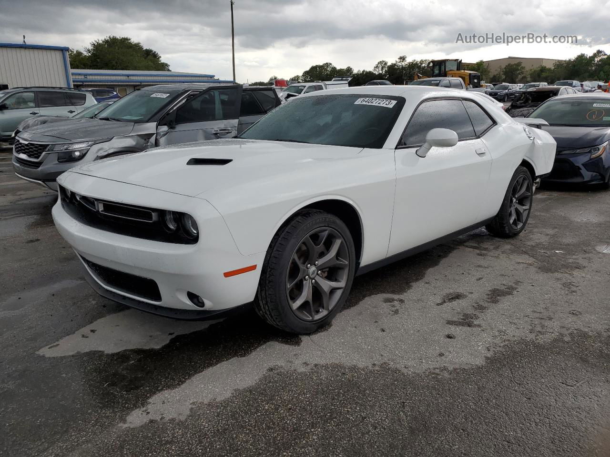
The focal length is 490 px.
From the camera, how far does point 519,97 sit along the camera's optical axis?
13.5 m

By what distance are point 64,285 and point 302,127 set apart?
221cm

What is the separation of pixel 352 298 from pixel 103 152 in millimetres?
3996

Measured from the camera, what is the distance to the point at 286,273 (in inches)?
103

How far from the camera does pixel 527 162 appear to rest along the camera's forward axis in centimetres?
482

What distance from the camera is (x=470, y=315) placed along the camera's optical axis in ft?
10.6

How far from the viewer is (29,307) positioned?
337cm

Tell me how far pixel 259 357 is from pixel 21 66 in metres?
23.9

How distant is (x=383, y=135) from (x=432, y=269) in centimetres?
138

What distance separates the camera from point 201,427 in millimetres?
2123

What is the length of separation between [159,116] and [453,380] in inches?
211

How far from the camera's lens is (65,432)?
2.09 m

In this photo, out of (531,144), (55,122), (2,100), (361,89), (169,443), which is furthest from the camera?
(2,100)

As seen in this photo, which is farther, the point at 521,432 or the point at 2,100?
the point at 2,100

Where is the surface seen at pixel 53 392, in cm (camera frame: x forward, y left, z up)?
(237, 123, -80)

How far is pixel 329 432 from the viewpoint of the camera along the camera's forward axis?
82.6 inches

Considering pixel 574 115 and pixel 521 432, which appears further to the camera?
pixel 574 115

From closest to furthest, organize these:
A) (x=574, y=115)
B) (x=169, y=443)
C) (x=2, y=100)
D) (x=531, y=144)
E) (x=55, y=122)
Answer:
(x=169, y=443)
(x=531, y=144)
(x=55, y=122)
(x=574, y=115)
(x=2, y=100)

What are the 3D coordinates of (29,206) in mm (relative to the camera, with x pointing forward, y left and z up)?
(6434, 3649, 287)

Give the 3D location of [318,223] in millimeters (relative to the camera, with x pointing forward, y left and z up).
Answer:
(2744, -77, 28)

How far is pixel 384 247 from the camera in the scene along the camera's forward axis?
3.25 metres

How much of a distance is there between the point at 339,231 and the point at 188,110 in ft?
14.5
